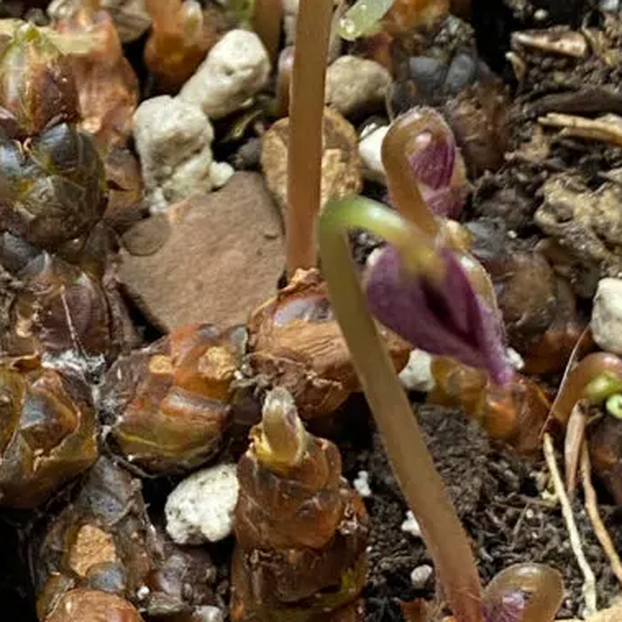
The estimated width of the thin brown twig seen at (571,527) is 0.001 m.
